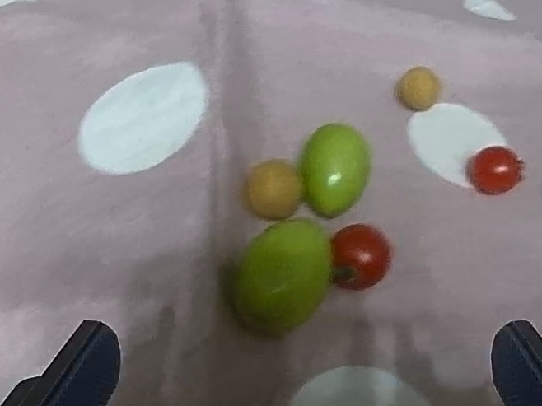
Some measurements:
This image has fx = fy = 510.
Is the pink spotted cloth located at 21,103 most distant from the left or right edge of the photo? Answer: Right.
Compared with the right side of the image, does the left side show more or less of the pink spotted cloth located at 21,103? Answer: More.
